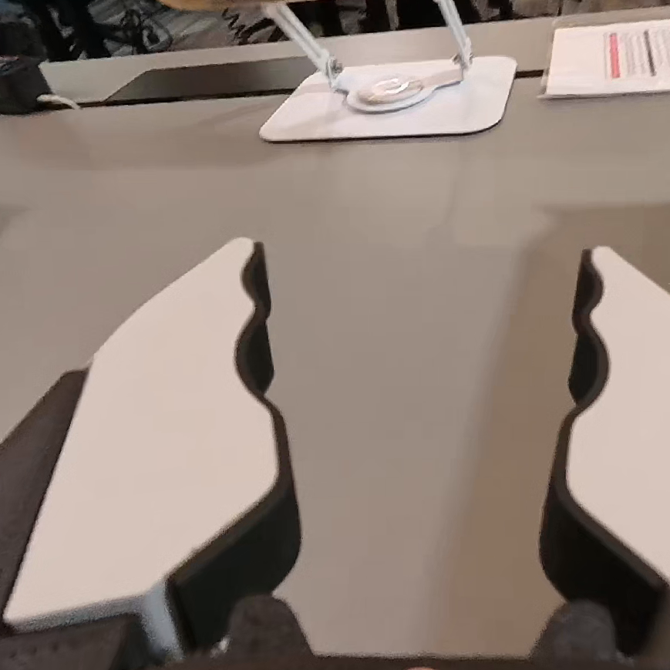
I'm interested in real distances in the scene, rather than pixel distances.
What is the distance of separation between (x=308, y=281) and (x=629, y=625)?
0.338m

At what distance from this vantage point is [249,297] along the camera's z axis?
110 millimetres

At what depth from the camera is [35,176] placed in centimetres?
62.7

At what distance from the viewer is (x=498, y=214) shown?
398 millimetres

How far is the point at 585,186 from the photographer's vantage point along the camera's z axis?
399 mm

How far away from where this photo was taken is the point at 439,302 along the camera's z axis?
350mm

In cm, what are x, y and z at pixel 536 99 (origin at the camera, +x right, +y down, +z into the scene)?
(17.9, -21.0, 51.4)

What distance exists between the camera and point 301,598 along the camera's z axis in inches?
9.79

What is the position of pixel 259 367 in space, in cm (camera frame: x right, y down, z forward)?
(-1.2, 0.5, 10.8)

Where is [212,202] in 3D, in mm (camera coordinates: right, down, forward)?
(-94, -108, 506)

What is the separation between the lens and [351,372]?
1.073 feet

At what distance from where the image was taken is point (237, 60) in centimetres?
76.9

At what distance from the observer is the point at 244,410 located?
8.8 cm
